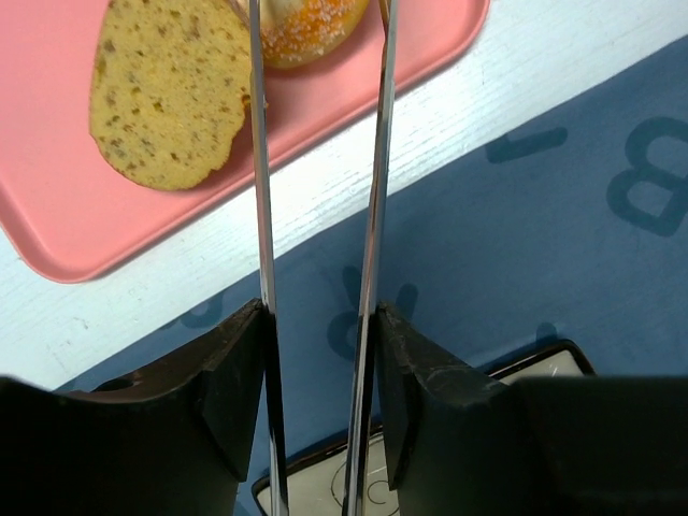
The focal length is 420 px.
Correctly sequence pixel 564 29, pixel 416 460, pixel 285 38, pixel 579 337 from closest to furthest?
pixel 416 460 < pixel 285 38 < pixel 564 29 < pixel 579 337

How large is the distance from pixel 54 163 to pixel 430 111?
22.5 cm

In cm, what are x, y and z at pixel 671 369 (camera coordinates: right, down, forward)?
(19.2, 6.1, 23.9)

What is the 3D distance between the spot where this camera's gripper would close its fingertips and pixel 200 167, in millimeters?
113

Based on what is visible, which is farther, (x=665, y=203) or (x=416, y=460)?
(x=665, y=203)

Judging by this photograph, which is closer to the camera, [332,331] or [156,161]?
[156,161]

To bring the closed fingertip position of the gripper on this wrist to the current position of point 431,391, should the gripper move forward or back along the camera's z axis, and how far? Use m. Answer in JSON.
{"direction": "back", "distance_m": 0.081}

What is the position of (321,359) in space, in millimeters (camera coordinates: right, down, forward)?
(-8, 59, 258)

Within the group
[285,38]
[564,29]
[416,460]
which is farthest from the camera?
[564,29]

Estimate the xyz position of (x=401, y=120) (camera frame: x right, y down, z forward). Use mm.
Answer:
(36, -78, 233)

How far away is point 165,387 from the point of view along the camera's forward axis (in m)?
0.07

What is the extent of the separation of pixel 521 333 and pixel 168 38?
0.778 feet

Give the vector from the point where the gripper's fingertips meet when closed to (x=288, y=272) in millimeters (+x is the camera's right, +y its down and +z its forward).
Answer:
(-23, -11, 100)

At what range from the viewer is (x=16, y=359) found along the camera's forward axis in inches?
11.08

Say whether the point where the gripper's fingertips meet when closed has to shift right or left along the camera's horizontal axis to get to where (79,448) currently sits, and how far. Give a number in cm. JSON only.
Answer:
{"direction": "left", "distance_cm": 2.5}

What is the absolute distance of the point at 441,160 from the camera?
0.769ft

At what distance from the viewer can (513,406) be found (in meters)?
0.04

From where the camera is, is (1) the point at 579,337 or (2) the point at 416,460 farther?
(1) the point at 579,337

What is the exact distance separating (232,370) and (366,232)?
0.488 ft

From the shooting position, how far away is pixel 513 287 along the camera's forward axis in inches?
9.42

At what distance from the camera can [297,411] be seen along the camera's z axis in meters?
0.27

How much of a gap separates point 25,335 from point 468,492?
31.7cm

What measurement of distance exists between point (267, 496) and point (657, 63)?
321 mm

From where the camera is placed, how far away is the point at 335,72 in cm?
22.9

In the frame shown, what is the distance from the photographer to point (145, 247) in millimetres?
260

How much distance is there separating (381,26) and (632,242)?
18.0 centimetres

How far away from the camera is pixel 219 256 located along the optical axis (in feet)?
0.84
